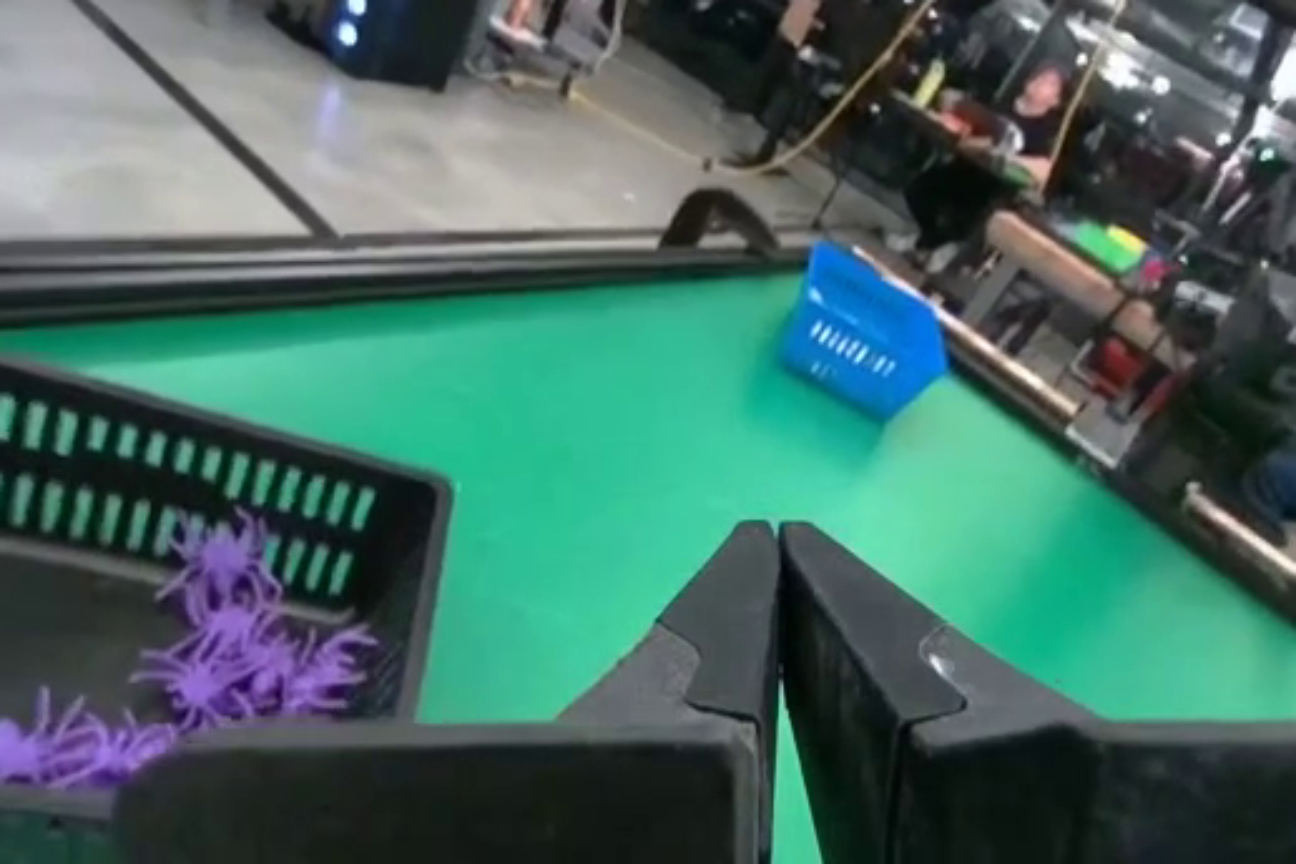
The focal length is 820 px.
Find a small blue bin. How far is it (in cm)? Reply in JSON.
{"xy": [862, 340], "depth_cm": 56.7}
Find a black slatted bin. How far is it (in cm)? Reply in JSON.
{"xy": [54, 470], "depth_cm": 21.2}
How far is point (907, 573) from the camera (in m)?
0.436
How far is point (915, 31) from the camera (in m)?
4.669
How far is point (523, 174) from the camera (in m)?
3.360
